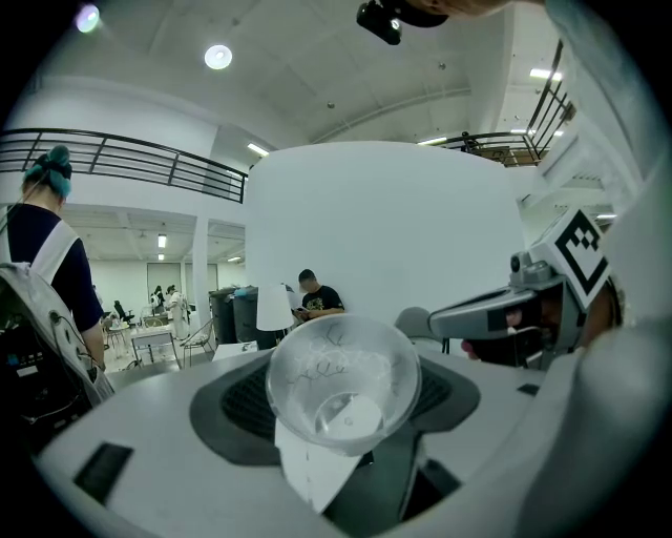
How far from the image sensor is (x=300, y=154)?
216.2cm

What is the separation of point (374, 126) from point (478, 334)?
6598 millimetres

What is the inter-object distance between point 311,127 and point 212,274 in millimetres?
7523

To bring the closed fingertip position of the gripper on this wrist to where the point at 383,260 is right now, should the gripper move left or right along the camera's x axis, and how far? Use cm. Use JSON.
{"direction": "right", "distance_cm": 46.1}

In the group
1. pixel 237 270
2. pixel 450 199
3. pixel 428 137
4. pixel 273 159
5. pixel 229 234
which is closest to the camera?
pixel 450 199

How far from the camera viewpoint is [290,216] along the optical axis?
87.50 inches

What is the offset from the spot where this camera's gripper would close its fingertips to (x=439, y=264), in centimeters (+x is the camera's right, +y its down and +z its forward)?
(90.8, -10.2, 115.2)

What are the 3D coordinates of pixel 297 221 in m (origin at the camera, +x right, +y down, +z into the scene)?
(-0.544, -0.683, 2.135)

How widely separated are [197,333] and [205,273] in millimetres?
1090

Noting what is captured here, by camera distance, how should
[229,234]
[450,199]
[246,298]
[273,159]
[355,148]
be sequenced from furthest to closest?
1. [229,234]
2. [273,159]
3. [355,148]
4. [246,298]
5. [450,199]

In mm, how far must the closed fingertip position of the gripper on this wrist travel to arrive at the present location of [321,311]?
1556

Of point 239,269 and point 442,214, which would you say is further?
point 239,269

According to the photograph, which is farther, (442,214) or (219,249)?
(219,249)

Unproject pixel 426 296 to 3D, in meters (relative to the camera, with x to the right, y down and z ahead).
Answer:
(0.823, 0.248, 1.315)

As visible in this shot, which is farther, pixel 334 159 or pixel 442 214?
pixel 334 159

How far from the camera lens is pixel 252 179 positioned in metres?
2.91

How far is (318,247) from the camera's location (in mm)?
1938

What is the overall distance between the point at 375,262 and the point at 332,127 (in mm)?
5751

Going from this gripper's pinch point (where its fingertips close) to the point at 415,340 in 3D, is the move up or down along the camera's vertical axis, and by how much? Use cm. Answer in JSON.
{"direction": "down", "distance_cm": 57.4}

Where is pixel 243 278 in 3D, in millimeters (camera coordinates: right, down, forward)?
(-4749, 475, 7364)

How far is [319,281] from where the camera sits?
1926 mm

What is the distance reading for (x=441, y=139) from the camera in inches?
161.04

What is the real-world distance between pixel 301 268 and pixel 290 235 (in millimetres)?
529

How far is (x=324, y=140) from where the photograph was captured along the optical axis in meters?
4.91

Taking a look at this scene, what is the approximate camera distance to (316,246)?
195.4 cm

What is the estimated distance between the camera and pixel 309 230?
202.3cm

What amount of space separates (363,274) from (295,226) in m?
1.21
